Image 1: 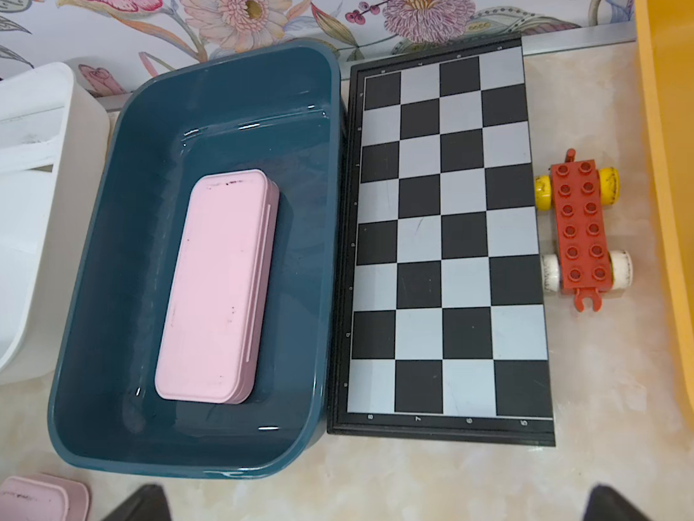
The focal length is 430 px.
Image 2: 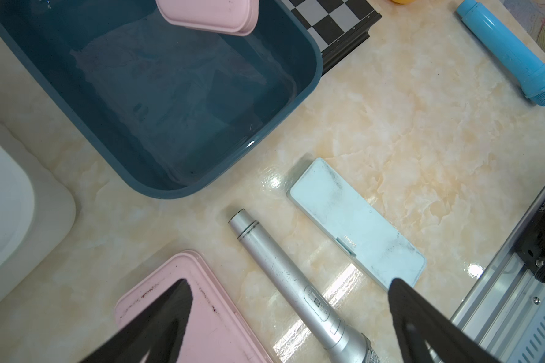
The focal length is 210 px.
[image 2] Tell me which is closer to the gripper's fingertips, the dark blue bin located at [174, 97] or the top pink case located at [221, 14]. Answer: top pink case
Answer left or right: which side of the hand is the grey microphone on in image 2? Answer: right
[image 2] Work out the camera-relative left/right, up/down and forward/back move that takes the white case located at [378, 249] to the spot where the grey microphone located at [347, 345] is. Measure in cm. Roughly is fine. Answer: left by 5, down by 9, back by 4
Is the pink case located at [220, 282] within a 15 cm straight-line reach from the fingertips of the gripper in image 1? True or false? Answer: false
